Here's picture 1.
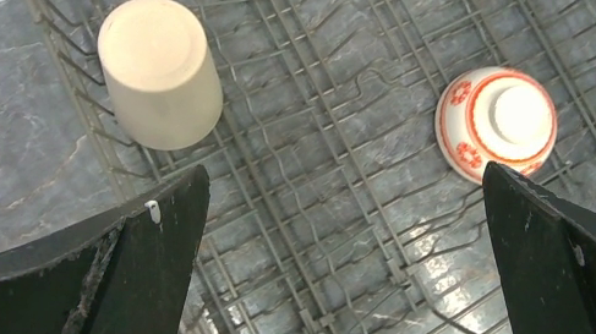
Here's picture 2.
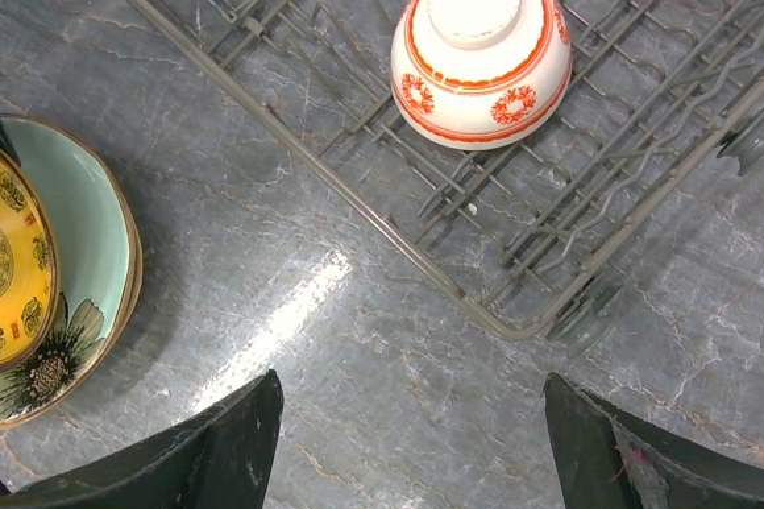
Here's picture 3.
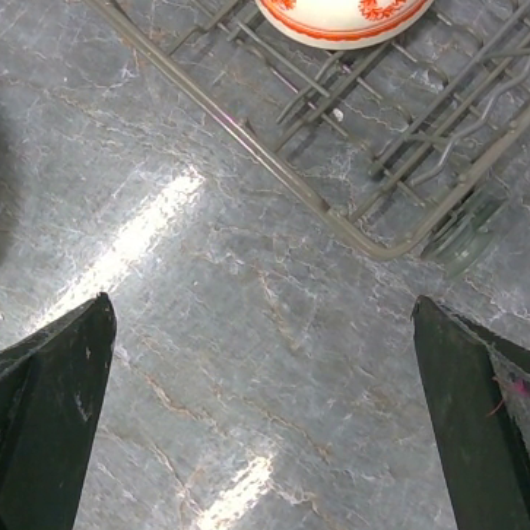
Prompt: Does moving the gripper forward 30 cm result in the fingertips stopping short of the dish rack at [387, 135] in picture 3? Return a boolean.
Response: false

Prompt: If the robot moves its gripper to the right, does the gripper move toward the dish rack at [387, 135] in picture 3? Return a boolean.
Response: true

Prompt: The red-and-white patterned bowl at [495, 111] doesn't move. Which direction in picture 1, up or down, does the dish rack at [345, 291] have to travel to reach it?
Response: up

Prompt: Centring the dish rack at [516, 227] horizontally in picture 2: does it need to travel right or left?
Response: left

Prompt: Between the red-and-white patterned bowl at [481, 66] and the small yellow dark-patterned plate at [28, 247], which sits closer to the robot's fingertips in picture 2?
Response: red-and-white patterned bowl

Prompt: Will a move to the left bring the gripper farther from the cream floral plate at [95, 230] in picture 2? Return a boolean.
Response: false

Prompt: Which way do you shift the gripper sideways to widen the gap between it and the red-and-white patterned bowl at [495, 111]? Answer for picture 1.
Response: left

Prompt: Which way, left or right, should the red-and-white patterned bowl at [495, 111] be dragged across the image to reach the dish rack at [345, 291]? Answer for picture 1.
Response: left

